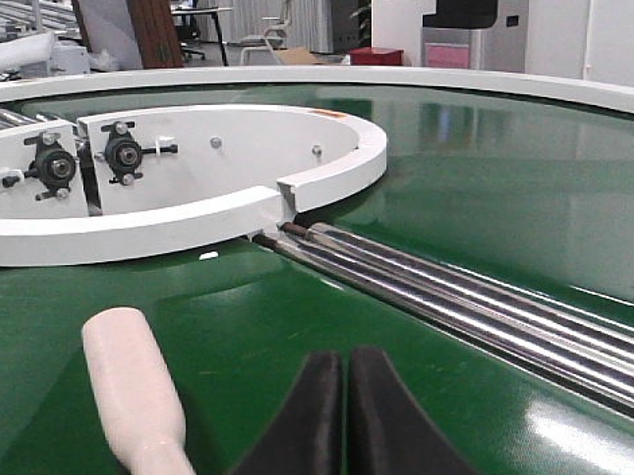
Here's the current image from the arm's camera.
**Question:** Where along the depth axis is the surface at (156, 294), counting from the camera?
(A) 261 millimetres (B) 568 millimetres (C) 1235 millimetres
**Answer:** B

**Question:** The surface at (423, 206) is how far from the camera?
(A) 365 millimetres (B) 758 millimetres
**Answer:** B

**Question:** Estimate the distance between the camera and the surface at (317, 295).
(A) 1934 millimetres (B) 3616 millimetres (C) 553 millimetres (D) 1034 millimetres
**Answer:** C

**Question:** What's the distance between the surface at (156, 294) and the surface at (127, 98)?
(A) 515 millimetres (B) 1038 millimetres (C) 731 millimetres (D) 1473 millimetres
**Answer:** B

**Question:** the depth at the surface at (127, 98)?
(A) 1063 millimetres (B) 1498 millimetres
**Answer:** B

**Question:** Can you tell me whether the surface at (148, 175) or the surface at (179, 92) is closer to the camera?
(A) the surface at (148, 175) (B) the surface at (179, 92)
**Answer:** A

